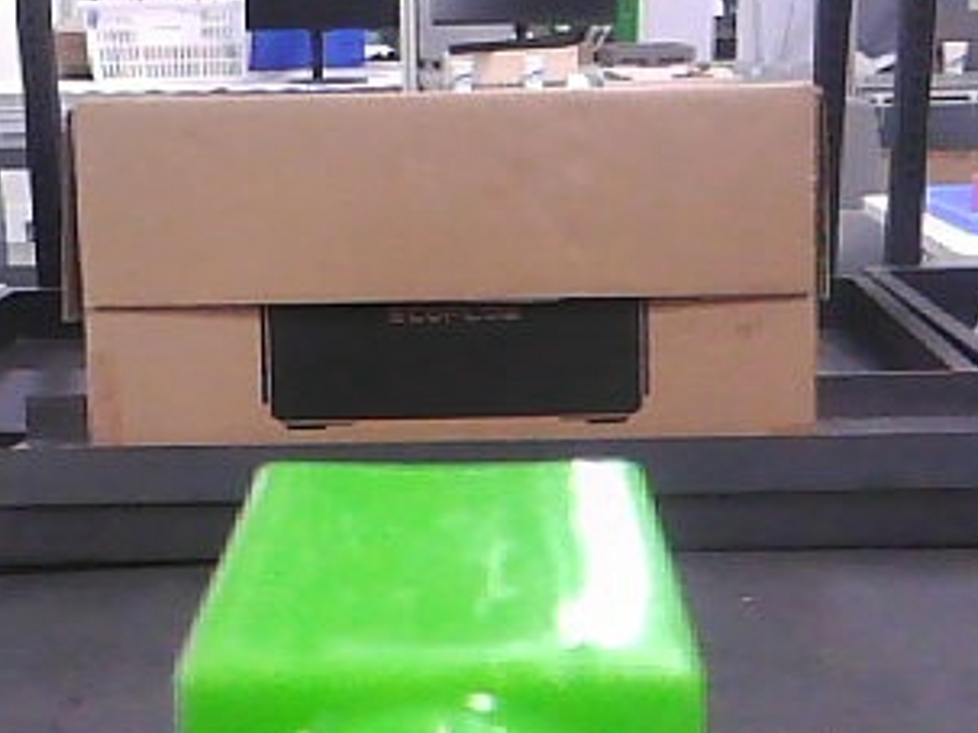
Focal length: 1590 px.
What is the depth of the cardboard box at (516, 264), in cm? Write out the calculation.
True size ≈ 45.2 cm
Endpoints: (81, 272), (810, 259)
Apparent size = √((810 - 81)² + (272 - 259)²) = 729 px
Distance from the camera = focal length × true size / apparent size = 1590 × 45.2 / 729 = 98.6 cm
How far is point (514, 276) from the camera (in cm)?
99.6
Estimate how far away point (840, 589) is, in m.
0.96
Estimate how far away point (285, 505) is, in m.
0.11
